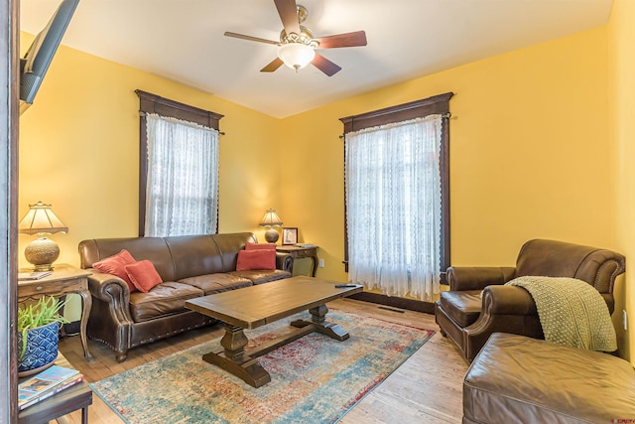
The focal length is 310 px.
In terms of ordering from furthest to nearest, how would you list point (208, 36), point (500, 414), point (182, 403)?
1. point (208, 36)
2. point (182, 403)
3. point (500, 414)

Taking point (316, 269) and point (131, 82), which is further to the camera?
point (316, 269)

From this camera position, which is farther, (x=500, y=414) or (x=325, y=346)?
(x=325, y=346)

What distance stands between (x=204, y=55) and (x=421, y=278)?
3.55 meters

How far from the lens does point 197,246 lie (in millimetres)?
3912

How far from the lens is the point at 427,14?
2.65m

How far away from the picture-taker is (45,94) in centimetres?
299

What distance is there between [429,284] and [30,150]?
4376mm

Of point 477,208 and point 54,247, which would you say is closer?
point 54,247

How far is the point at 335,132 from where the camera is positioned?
471 cm

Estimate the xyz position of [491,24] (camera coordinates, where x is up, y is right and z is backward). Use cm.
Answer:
(171, 159, -280)

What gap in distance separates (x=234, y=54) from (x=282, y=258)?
99.8 inches

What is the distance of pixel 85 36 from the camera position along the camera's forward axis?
116 inches

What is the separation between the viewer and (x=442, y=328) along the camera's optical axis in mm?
2953

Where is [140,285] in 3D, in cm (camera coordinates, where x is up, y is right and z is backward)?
(-70, -168, -292)

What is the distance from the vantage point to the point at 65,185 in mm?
3123

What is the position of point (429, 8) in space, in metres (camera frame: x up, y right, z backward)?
(1.70, 0.93, -2.57)

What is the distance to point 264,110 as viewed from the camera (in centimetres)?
505

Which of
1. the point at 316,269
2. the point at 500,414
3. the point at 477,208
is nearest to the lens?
the point at 500,414

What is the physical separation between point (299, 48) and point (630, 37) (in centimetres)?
216

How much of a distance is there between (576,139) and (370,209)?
226 centimetres

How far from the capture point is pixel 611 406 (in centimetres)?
115

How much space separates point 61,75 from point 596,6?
4.93m
